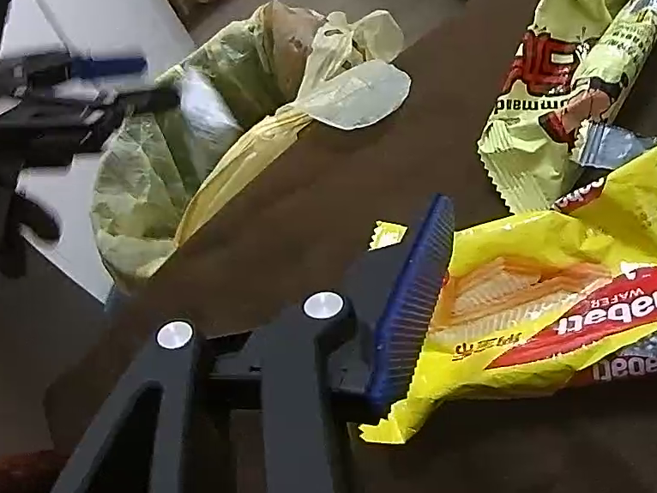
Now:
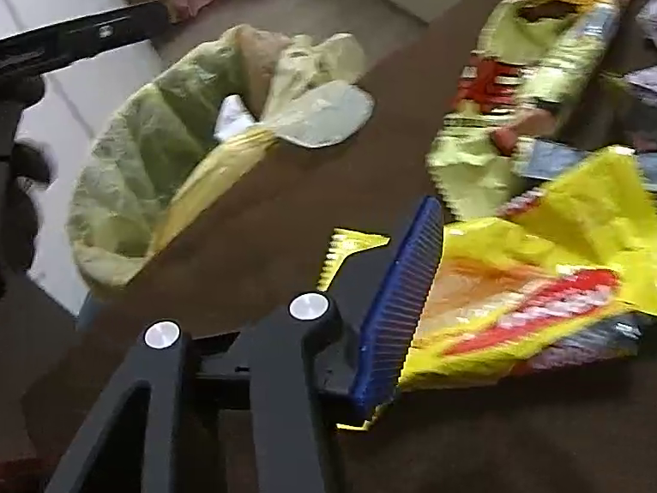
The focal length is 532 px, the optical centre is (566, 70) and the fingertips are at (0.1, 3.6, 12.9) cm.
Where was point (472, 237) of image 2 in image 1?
[524, 231]
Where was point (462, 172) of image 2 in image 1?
[514, 160]
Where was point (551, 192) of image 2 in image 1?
[611, 182]
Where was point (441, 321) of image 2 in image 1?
[489, 324]
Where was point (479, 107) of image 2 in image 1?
[531, 88]
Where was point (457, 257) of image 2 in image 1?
[507, 254]
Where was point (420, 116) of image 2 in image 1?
[464, 95]
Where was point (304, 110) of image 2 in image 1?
[339, 90]
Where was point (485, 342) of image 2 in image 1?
[539, 350]
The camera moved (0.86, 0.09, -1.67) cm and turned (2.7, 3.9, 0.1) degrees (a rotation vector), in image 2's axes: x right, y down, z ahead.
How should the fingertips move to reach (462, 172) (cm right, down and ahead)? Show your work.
Same point in image 1: (514, 160)
Lens distortion: too large to triangulate
Estimated depth ≈ 19.7 cm
Right of the camera = (x - centre x) * depth / focal length = (462 - 566) * 19.7 / 532 = -3.9 cm
Down from the camera = (y - centre y) * depth / focal length = (172 - 70) * 19.7 / 532 = 3.8 cm
From the fingertips = (right, down, depth) - fingertips = (-3.9, 3.8, 19.7) - (0.1, 3.6, 12.9) = (-4.0, 0.2, 6.8) cm
Between the fingers? no
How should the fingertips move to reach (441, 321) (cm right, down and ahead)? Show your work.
Same point in image 1: (489, 324)
Lens distortion: too large to triangulate
Estimated depth ≈ 15.8 cm
Right of the camera ≈ -4.1 cm
Down from the camera ≈ 8.3 cm
From the fingertips = (right, down, depth) - fingertips = (-4.1, 8.3, 15.8) - (0.1, 3.6, 12.9) = (-4.2, 4.7, 2.9) cm
Between the fingers? no
